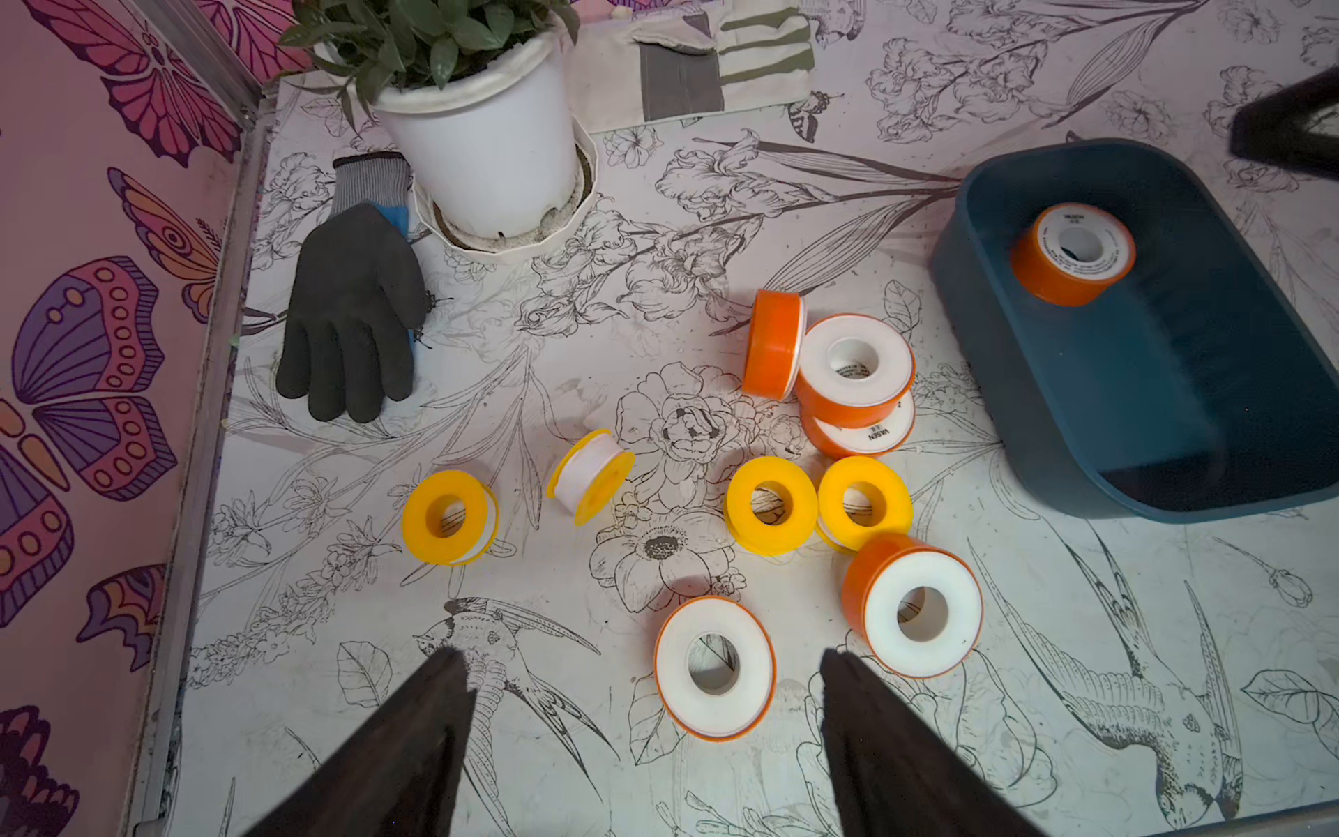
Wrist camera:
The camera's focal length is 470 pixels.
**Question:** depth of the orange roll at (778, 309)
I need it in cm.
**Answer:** ~31.4 centimetres

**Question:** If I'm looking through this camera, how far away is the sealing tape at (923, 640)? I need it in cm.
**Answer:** ~27.0 centimetres

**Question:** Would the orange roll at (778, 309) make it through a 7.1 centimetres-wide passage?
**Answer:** yes

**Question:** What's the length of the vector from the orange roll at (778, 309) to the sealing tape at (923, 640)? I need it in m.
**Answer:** ~0.205 metres

